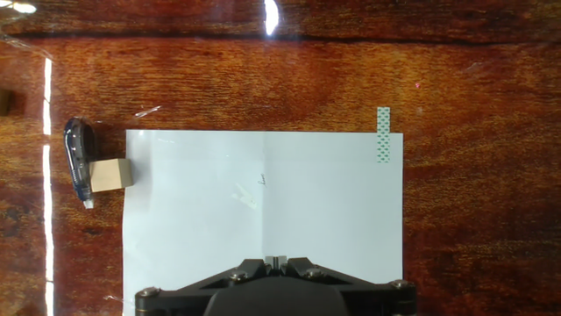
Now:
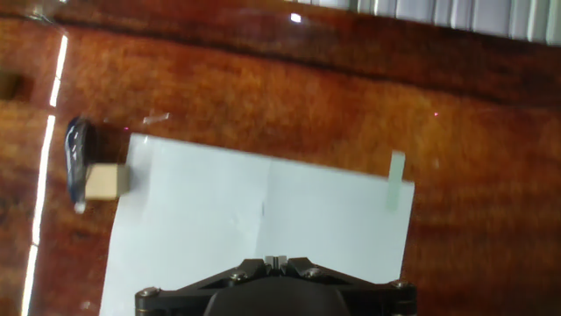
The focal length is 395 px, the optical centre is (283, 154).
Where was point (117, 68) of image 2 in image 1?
[104, 70]
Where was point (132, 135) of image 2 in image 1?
[128, 130]
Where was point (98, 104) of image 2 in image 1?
[91, 105]
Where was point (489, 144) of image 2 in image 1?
[466, 85]
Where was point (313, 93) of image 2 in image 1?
[293, 63]
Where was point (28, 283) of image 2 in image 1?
[49, 286]
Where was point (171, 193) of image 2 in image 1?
[173, 179]
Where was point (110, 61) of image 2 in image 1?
[95, 64]
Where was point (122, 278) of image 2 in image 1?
[139, 268]
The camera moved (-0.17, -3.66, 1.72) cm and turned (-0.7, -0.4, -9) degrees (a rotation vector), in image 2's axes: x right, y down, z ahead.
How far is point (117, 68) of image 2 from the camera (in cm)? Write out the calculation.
In image 1: (104, 70)
Lens distortion: small
Corrected for the turn = (104, 70) rotated by (0.7, 0.4, 9) degrees = (122, 38)
Parallax in y = 38 - 68 = -30 px
Pixels from centre = 38 - 154 = -116 px
Depth = (focal length * move down - pixels from centre * move ahead) / parallax = (395 * (-3.66) - (-116) * 1.72) / (-30) = (-1445.7 - (-199.52)) / (-30) = -1246.18 / (-30) = 41.5 cm
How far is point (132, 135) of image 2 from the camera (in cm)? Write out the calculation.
In image 1: (128, 130)
Lens distortion: small
Corrected for the turn = (128, 130) rotated by (0.7, 0.4, 9) degrees = (137, 102)
Parallax in y = 102 - 135 = -33 px
Pixels from centre = 102 - 154 = -52 px
Depth = (focal length * move down - pixels from centre * move ahead) / parallax = (395 * (-3.66) - (-52) * 1.72) / (-33) = (-1445.7 - (-89.44)) / (-33) = -1356.26 / (-33) = 41.1 cm
